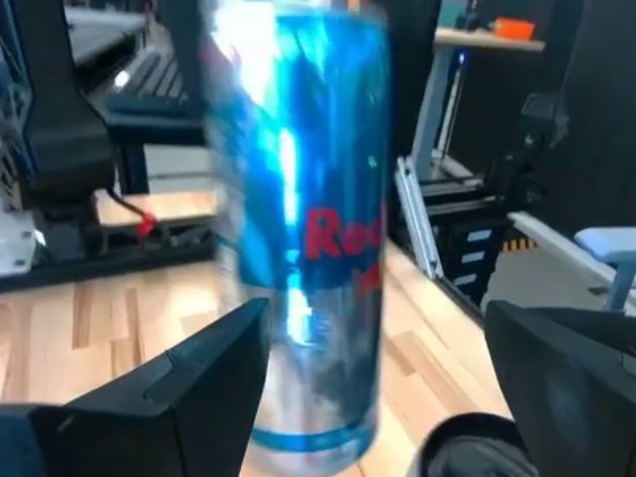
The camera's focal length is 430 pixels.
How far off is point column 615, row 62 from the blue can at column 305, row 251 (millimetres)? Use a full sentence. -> The actual distance between the blue can at column 305, row 251 and point column 615, row 62 is close to 2788 mm.
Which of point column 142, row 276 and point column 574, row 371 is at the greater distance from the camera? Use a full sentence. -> When point column 142, row 276 and point column 574, row 371 are compared by camera distance, the farther is point column 142, row 276.
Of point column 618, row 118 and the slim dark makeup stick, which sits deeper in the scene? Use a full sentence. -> I don't see the slim dark makeup stick anywhere in the frame.
